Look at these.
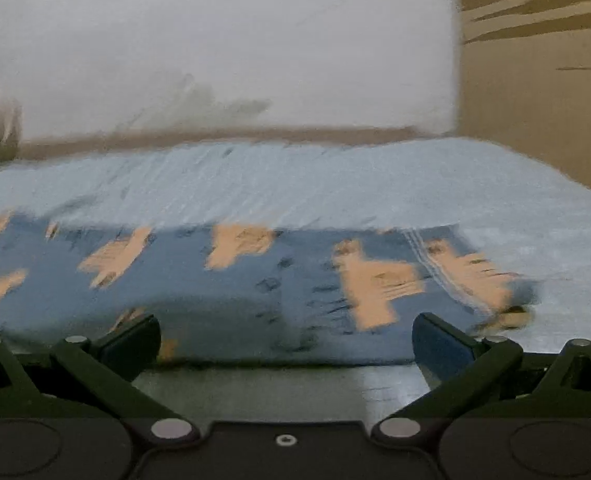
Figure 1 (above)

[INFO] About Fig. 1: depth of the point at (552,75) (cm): 64.1
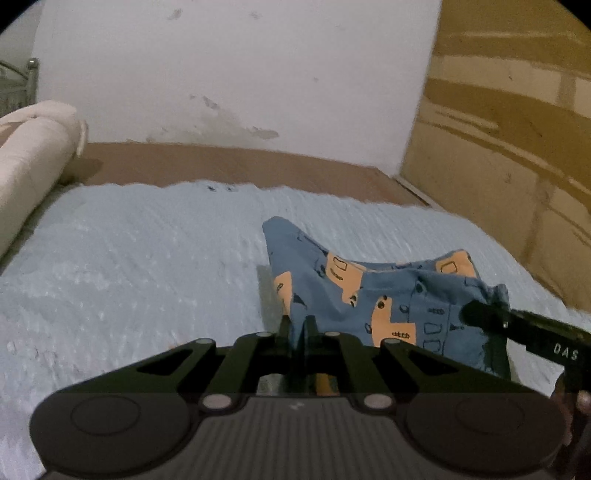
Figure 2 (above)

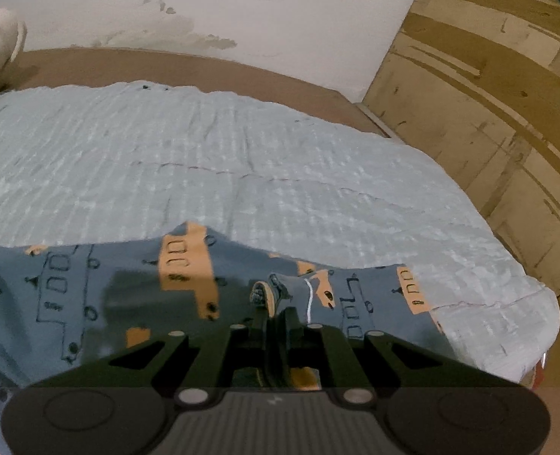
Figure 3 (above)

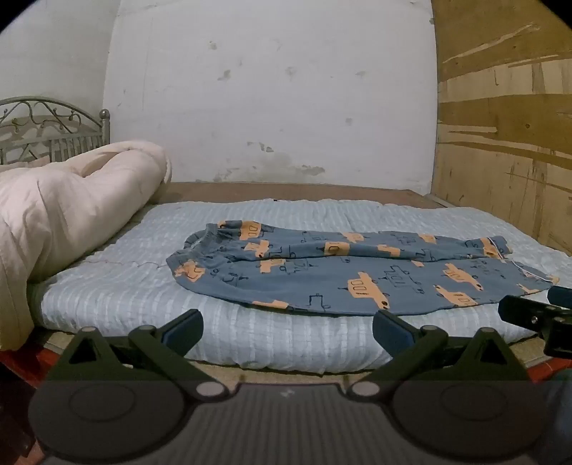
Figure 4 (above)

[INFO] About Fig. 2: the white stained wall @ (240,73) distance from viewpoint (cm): 105.8
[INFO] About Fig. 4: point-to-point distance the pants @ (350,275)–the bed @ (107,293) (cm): 32.6
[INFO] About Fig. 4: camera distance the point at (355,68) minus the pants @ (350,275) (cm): 91.8
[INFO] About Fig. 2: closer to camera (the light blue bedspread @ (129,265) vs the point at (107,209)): light blue bedspread @ (129,265)
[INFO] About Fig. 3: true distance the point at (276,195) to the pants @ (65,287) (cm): 24.6
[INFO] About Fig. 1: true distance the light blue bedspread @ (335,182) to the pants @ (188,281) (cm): 28.0
